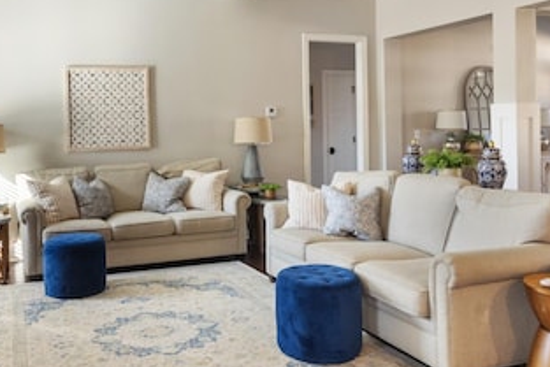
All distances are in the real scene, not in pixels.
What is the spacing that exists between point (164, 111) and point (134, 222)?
5.27ft

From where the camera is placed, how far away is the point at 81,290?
4167 mm

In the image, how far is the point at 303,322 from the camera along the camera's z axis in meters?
3.05

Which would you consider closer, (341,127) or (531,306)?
(531,306)

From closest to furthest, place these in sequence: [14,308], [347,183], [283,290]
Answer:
[283,290], [14,308], [347,183]

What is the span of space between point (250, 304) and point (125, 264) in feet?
4.98

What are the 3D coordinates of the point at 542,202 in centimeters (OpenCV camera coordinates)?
(134, 10, 314)

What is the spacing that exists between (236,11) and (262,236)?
2555 mm

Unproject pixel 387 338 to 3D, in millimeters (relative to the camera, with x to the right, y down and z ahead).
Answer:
(595, 841, 3224)

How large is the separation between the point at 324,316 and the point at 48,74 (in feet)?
13.3

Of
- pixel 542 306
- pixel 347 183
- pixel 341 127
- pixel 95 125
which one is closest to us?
pixel 542 306

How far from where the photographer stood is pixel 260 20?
6.67m

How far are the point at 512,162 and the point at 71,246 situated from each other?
409 cm

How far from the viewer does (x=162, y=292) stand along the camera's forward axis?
4384 millimetres

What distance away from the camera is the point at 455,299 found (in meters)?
2.77

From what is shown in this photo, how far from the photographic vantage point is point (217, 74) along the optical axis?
6453 millimetres

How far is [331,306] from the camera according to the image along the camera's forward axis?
9.93 ft

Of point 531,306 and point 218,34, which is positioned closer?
point 531,306

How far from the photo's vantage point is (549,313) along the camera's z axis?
8.65 feet

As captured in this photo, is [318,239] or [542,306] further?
[318,239]

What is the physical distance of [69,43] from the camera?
5.70 metres

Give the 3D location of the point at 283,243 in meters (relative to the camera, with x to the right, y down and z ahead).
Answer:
(0.05, 0.44, 4.29)

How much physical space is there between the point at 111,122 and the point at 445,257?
4110 millimetres
